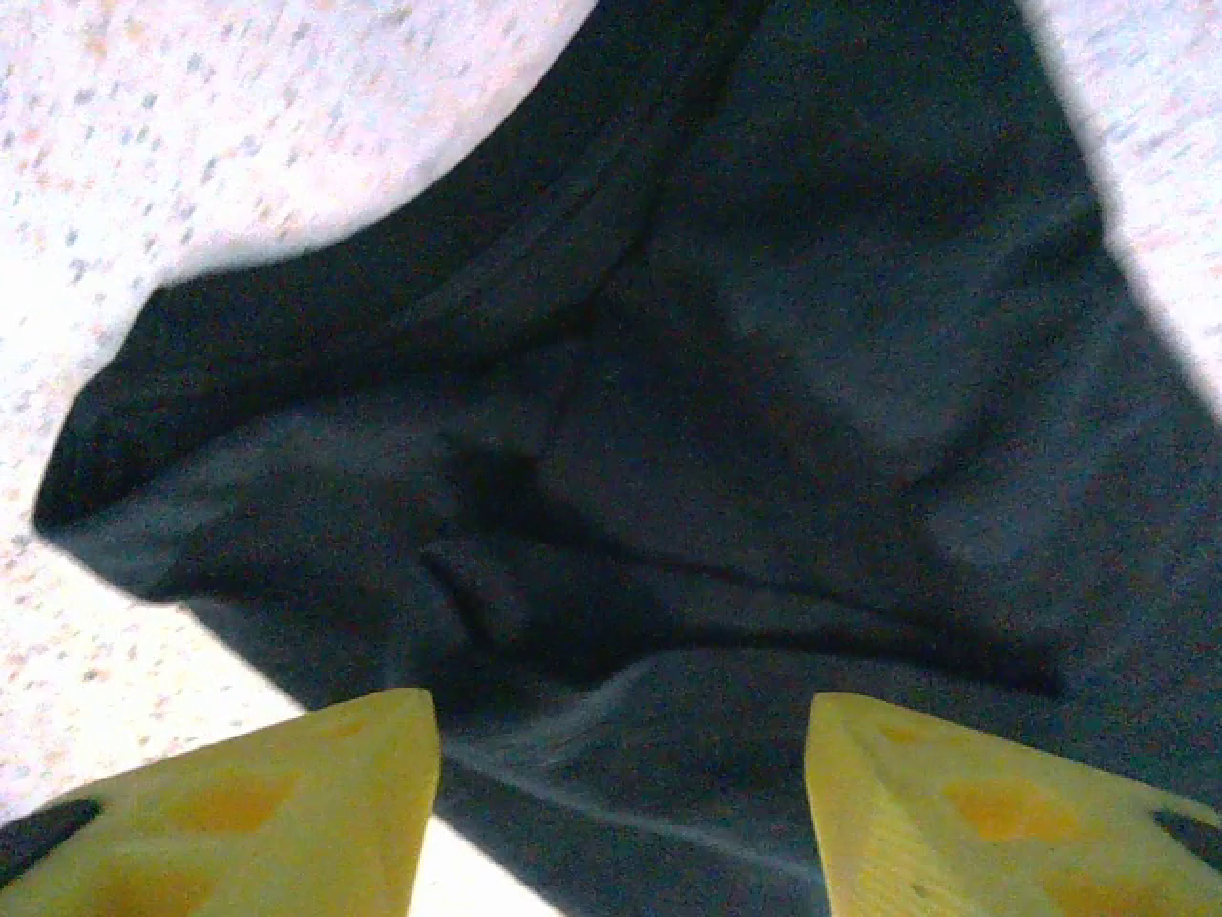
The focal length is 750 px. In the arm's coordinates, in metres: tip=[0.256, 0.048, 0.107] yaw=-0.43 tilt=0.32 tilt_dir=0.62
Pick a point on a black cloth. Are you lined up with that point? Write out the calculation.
Black cloth: at (757, 390)
Spot straight below the gripper: (564, 528)
Gap right in the picture: about 0.046 m
Gap up in the picture: about 0.033 m
Picture right, in the arm's axes = (cos(yaw), sin(yaw)) = (cos(-0.43), sin(-0.43)) = (0.909, -0.417)
Picture up, in the arm's axes = (-sin(yaw), cos(yaw)) = (0.417, 0.909)
Move = gap right * picture right + gap up * picture up = 0.046 * (0.909, -0.417) + 0.033 * (0.417, 0.909) = (0.056, 0.011) m
New position = tip + move = (0.256, 0.048) + (0.056, 0.011) = (0.312, 0.059) m
Length of the move = sqrt(0.056^2 + 0.011^2) = 0.057 m
Lined up (within 0.02 m)? 0.057 >= 0.02, so no
